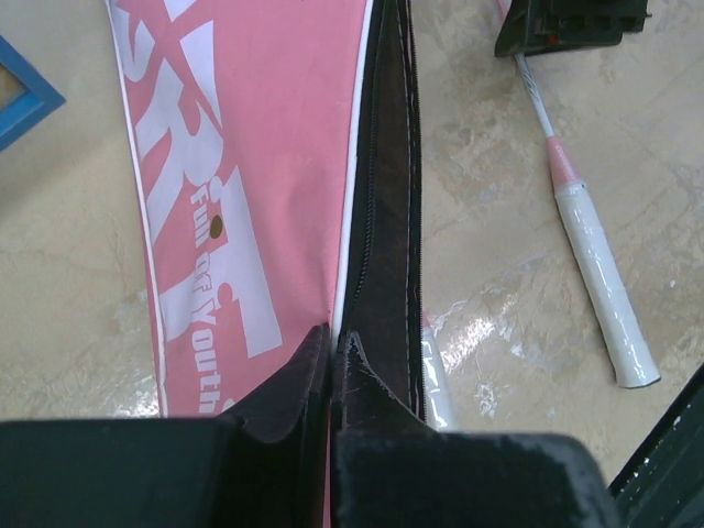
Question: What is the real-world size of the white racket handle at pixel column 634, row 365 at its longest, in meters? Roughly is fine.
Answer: It's 0.17 meters long.

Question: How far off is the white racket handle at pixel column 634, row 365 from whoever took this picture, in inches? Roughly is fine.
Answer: I'd estimate 13 inches.

